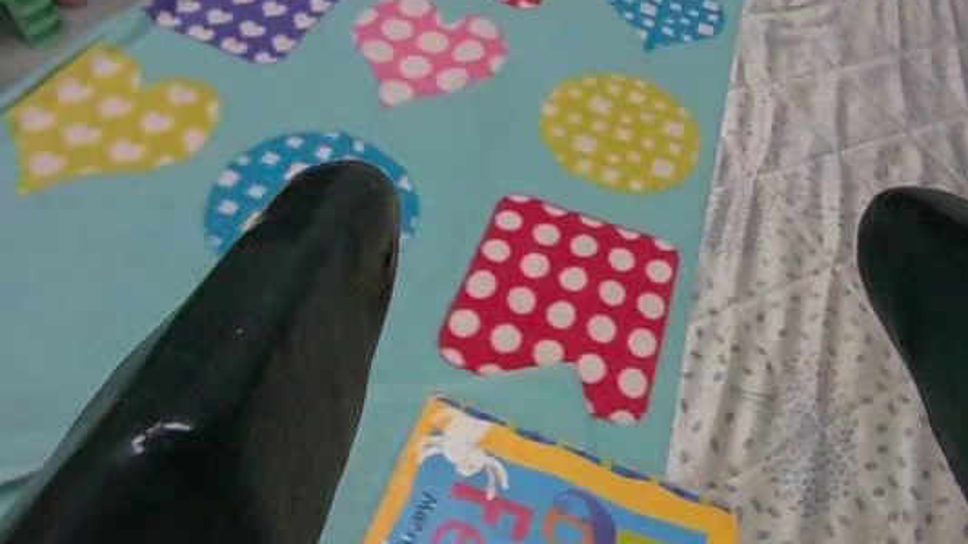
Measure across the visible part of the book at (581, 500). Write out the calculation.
Real span ≈ 17.1 cm
Opposite edges: (383, 500), (701, 500)
Apparent span = 701 - 383 = 318 px
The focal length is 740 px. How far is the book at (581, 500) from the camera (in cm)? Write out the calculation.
Depth = focal length * real span / apparent span = 740 * 17.1 / 318 = 39.8 cm
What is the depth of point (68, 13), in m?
1.024
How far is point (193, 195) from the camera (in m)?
0.468
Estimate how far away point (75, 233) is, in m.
0.431
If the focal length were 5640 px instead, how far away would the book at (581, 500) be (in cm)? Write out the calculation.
Depth = focal length * real span / apparent span = 5640 * 17.1 / 318 = 303.3 cm
